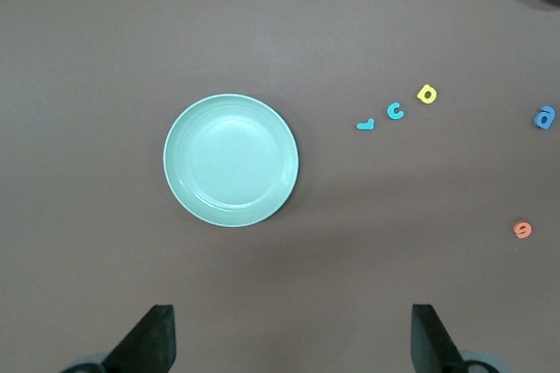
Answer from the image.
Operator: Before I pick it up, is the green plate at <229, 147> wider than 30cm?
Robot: No
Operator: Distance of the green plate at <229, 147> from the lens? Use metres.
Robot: It's roughly 0.606m from the lens.
